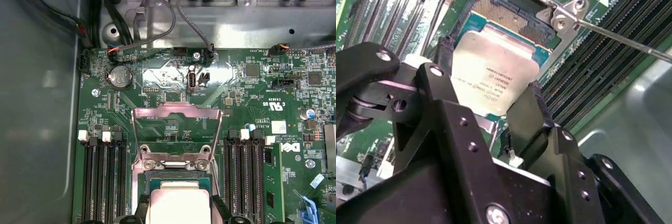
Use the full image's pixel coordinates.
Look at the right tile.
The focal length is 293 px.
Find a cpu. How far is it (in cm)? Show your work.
Pixel: (498, 72)
Edge pixels: (454, 50), (525, 87)
Apparent span = sqrt((525 - 454)^2 + (87 - 50)^2) = 80 px
True span ≈ 4.2 cm
Distance = focal length * true span / apparent span = 293 * 4.2 / 80 = 15.4 cm
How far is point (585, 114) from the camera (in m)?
0.199
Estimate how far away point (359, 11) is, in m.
0.161
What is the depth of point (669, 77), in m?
0.170
